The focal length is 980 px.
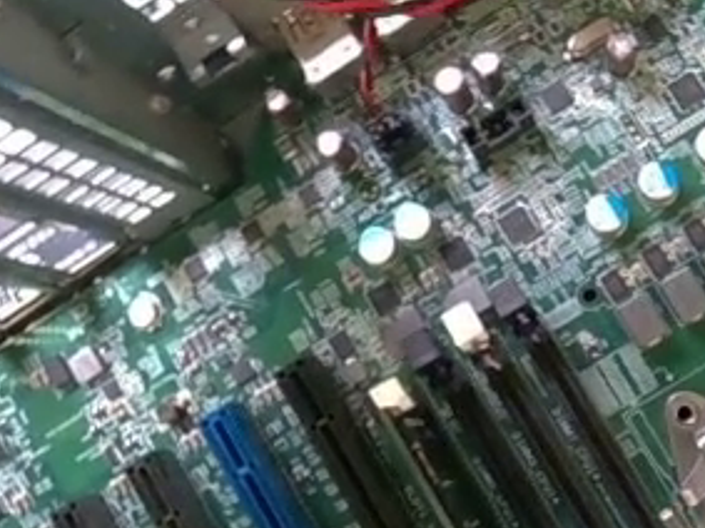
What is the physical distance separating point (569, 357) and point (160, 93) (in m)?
0.10

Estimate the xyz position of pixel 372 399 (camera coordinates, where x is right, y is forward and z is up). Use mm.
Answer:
(5, 220, -30)

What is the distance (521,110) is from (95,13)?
0.278 ft

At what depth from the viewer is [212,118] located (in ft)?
0.76

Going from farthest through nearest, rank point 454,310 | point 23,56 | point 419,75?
point 419,75 > point 454,310 > point 23,56

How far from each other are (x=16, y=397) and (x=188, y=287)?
5.0cm

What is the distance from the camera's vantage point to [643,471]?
0.662ft

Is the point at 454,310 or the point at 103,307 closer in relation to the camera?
the point at 454,310

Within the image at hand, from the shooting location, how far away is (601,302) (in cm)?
20.9

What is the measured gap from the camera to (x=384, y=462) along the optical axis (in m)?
0.22

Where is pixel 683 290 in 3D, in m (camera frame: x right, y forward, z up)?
(0.069, 0.198, -0.005)

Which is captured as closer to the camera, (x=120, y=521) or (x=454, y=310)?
(x=454, y=310)

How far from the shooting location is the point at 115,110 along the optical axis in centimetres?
19.1

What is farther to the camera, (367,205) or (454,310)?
(367,205)

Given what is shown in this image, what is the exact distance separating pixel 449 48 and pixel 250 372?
85 mm

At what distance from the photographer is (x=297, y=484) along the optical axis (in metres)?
0.22

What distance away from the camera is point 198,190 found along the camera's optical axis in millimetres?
225

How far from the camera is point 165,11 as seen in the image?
0.20m

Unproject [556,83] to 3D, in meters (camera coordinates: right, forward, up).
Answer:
(0.045, 0.216, 0.039)

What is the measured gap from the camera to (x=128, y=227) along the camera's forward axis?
0.742ft

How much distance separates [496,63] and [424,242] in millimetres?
41

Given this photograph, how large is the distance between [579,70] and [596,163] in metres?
0.02

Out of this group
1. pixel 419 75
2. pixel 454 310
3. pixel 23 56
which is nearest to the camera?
pixel 23 56
